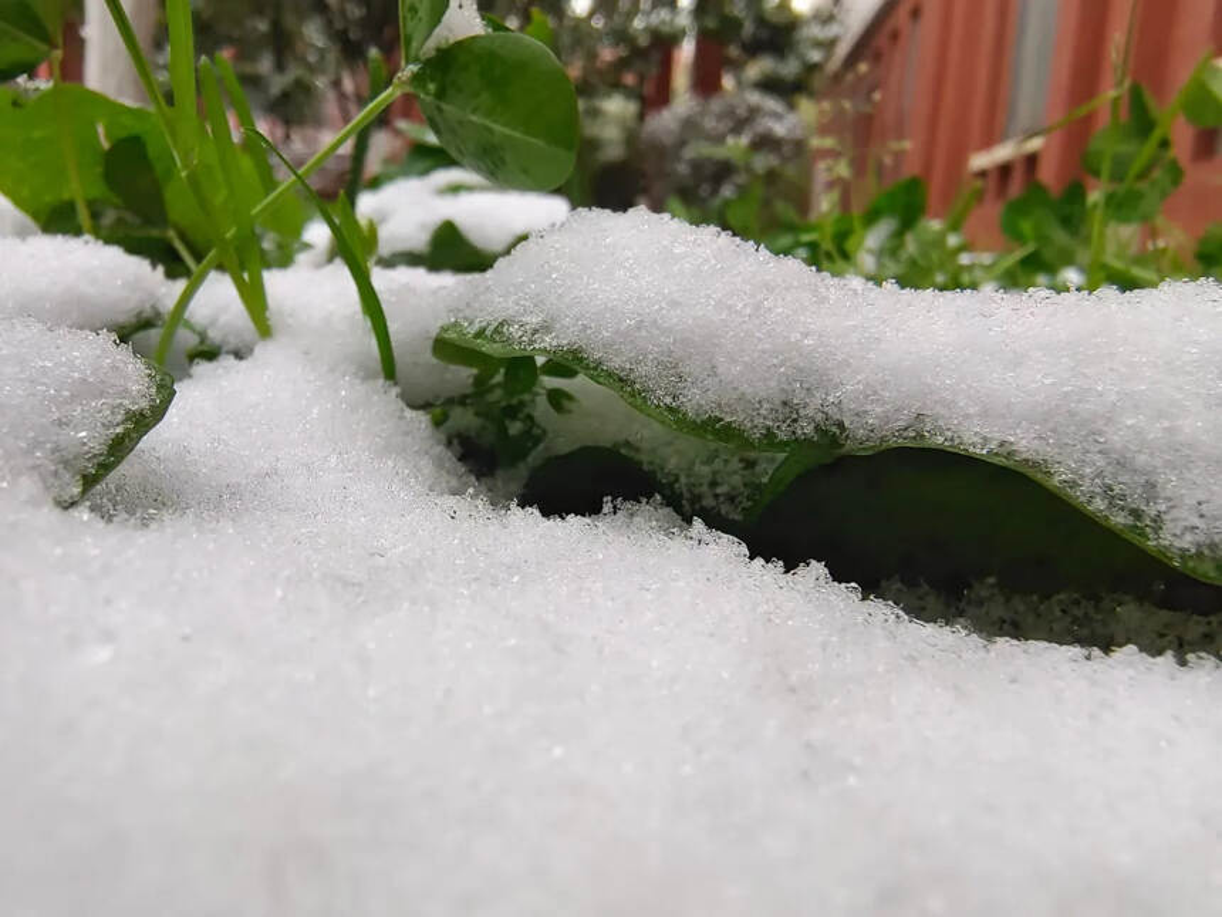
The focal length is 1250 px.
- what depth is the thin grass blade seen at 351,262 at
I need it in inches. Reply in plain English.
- Measured from the camera, the thin grass blade seen at 351,262 is 6.8 in away.
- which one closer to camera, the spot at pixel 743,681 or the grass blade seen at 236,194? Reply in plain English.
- Measured from the camera, the closer of the spot at pixel 743,681 and the grass blade seen at 236,194 is the spot at pixel 743,681.
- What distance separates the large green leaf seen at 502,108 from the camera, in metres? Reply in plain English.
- The large green leaf seen at 502,108 lies at roughly 0.177 m from the camera.
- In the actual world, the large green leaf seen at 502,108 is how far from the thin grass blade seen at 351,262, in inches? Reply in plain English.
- Going straight from the large green leaf seen at 502,108 to the thin grass blade seen at 351,262 covers 1.2 in.
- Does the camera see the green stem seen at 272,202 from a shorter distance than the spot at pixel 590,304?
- No
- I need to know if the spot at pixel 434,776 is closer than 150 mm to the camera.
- Yes
